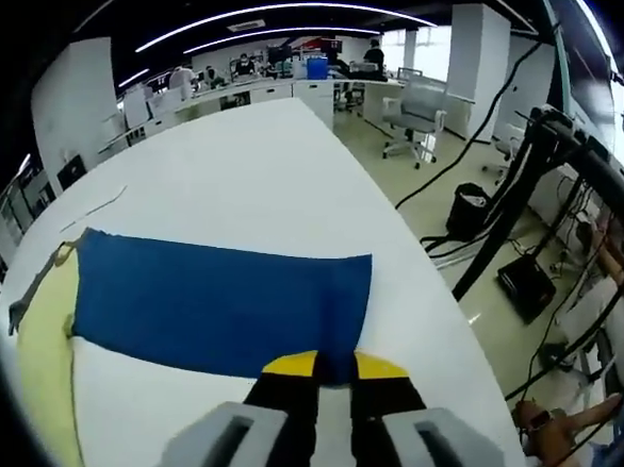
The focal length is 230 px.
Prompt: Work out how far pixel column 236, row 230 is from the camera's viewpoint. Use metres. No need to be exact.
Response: From where the picture was taken, pixel column 236, row 230 is about 0.23 m away.

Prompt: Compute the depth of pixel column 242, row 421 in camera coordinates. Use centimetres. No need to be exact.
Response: Pixel column 242, row 421 sits 5 cm from the camera.

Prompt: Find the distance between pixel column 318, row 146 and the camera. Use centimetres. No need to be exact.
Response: Relative to the camera, pixel column 318, row 146 sits at a depth of 38 cm.

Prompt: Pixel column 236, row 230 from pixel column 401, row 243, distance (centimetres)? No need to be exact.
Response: As the crow flies, pixel column 236, row 230 to pixel column 401, row 243 is 16 cm.

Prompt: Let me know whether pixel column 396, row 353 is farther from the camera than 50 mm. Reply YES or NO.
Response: YES.

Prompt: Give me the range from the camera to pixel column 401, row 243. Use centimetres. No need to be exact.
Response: The depth of pixel column 401, row 243 is 19 cm.

